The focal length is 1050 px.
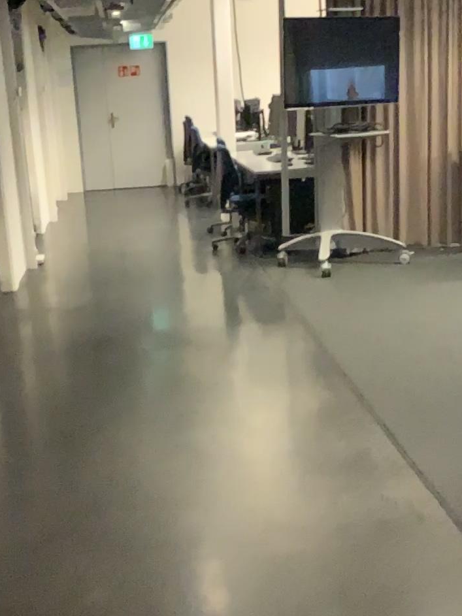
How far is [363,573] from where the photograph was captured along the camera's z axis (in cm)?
320

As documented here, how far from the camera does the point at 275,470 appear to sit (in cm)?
408

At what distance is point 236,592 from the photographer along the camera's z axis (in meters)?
3.12

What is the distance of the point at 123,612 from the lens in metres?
3.02

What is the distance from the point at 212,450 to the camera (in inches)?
170

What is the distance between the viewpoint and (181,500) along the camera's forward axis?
382cm

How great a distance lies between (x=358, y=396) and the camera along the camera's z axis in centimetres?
493
